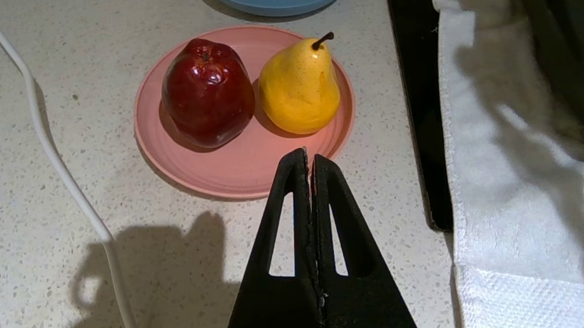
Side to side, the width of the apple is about 7.2 centimeters.
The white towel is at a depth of 29.8 centimeters.
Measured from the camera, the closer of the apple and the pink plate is the apple.
